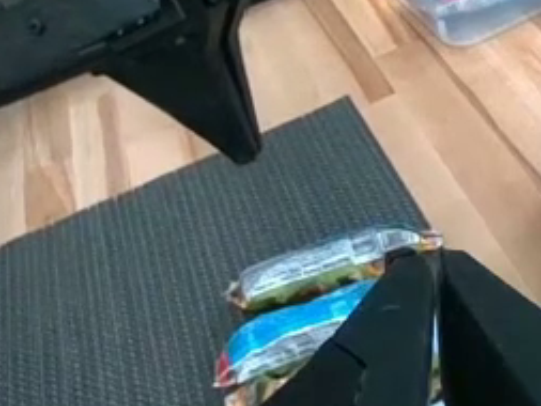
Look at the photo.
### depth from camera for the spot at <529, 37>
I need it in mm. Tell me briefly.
Approximately 539 millimeters.

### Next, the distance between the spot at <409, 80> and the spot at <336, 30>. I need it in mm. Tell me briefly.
About 107 millimeters.

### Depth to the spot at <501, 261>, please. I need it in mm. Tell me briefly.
Estimated at 414 millimeters.

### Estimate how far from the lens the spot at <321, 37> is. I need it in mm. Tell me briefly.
Maybe 623 millimeters.

